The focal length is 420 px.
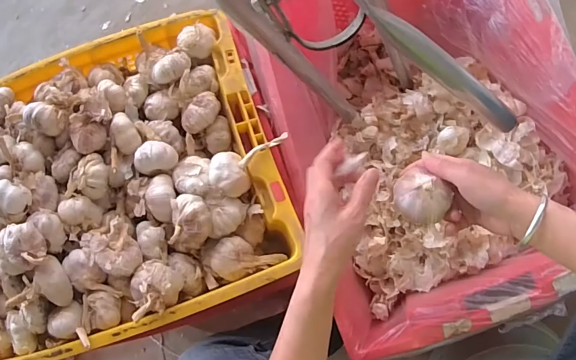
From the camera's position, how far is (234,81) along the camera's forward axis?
55.9cm

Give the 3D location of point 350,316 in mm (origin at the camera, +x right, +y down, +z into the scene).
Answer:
(76, 180, 523)

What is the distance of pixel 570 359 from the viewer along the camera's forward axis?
1.184 ft

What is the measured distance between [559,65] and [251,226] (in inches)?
18.12

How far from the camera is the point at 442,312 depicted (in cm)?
48.1

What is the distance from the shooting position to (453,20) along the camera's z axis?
592 mm

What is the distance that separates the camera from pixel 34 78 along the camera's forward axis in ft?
1.688

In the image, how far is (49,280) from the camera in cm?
43.6

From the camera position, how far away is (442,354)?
0.692m

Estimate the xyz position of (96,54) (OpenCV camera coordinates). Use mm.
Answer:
(-296, -176, 560)

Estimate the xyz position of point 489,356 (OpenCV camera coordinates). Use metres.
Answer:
(0.294, 0.284, 0.549)

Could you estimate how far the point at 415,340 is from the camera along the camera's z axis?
0.485 meters

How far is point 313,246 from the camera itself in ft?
1.253

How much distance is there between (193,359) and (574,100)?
56.1 centimetres
